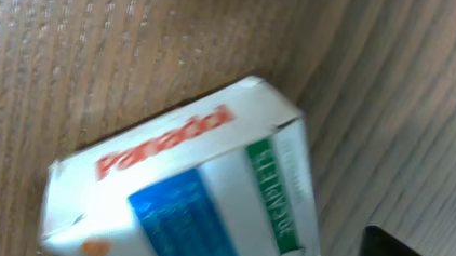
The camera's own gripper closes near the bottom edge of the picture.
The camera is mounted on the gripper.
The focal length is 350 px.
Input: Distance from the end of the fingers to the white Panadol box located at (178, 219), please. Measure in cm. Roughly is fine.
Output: The white Panadol box located at (178, 219) is located 3 centimetres from the end effector's fingertips.
